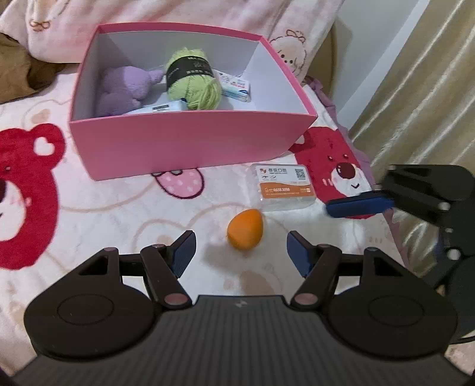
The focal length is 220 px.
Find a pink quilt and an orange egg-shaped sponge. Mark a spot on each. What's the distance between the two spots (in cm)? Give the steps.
Pink quilt: pixel (177, 14), depth ~ 28.1 cm
Orange egg-shaped sponge: pixel (245, 228), depth ~ 23.4 cm
Gap in the image plane ~ 34.7 cm
Depth gap = 28.1 - 23.4 = 4.7 cm
Total distance = sqrt(gap in the image plane**2 + depth gap**2) = sqrt(34.7**2 + 4.7**2) = 35.0 cm
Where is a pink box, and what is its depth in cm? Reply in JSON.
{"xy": [190, 148], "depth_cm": 23.9}
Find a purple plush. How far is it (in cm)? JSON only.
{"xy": [123, 88], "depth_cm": 25.8}
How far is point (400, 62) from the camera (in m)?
0.477
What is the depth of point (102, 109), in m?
0.245
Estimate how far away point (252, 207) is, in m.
0.282
